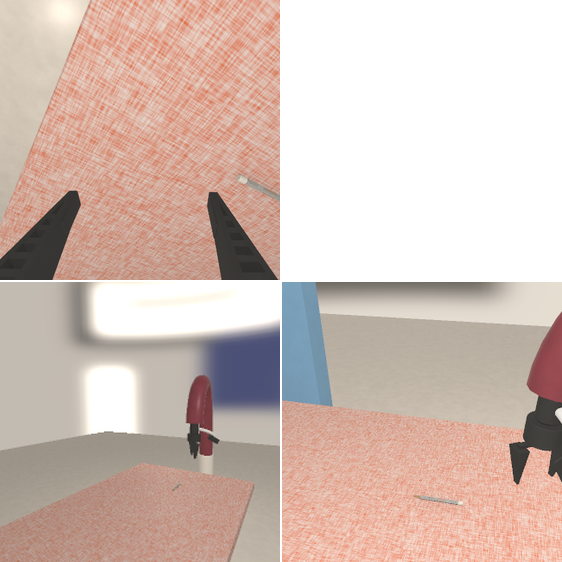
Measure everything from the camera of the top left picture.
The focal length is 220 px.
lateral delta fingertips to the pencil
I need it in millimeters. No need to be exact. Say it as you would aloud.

right one hundred sixteen millimetres

